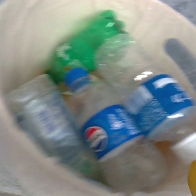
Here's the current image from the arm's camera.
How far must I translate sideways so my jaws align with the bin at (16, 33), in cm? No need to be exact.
About 8 cm to the left, I think.
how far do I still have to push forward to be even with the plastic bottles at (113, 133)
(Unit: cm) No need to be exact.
It's 10 cm.
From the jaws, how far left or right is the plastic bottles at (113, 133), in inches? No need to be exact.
About 1 in to the right, I think.
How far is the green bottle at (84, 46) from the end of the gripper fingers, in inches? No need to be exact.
The fingertips are 9 in from the green bottle at (84, 46).
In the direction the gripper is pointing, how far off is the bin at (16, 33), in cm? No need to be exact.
Roughly 17 cm.
